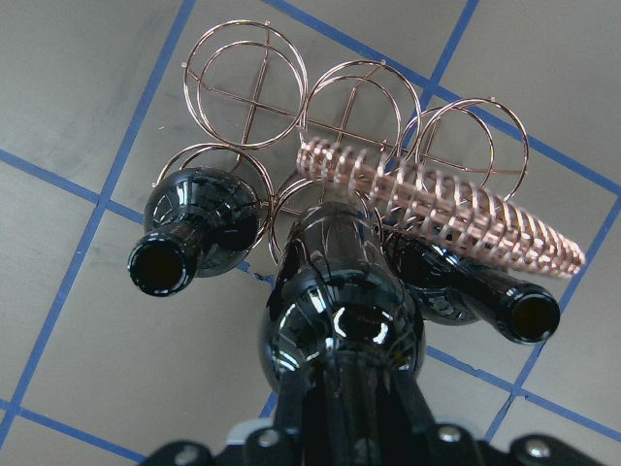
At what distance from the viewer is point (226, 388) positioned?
473mm

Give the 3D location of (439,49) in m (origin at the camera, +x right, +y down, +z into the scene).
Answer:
(0.118, -0.173, 0.430)

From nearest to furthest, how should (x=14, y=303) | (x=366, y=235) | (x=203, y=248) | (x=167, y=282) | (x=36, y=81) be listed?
(x=167, y=282), (x=203, y=248), (x=366, y=235), (x=36, y=81), (x=14, y=303)

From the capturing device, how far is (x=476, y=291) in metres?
0.240

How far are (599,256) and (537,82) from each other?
19.6 centimetres

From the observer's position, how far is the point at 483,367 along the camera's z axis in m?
0.487

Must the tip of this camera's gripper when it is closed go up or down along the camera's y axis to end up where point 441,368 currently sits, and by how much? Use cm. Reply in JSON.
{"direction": "down", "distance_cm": 8.9}

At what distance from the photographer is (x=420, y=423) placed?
0.386 feet

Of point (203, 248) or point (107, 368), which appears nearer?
point (203, 248)

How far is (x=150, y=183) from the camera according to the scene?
1.422 ft

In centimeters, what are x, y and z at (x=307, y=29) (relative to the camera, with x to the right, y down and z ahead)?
(-0.9, -18.8, 42.0)

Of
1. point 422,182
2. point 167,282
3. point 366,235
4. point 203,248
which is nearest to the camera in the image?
point 422,182

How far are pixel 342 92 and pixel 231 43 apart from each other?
113 mm

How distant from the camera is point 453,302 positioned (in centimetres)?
27.7

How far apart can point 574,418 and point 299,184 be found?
16.16 inches

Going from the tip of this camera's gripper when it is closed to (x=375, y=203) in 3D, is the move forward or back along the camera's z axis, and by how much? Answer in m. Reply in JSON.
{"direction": "back", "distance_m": 0.031}

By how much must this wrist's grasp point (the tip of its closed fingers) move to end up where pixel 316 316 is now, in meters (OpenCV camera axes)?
(-0.011, -0.027, 0.015)

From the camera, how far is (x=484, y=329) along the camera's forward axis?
480 mm

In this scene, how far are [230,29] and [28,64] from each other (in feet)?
0.616

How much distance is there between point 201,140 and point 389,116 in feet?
0.602

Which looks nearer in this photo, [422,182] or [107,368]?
[422,182]

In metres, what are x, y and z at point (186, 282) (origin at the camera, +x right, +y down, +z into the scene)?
(-0.057, 0.023, 0.196)

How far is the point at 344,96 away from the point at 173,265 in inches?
11.52

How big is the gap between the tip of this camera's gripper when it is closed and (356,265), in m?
0.055

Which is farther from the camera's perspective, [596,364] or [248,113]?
[596,364]

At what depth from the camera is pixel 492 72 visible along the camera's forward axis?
43.7cm

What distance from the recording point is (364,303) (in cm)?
17.5
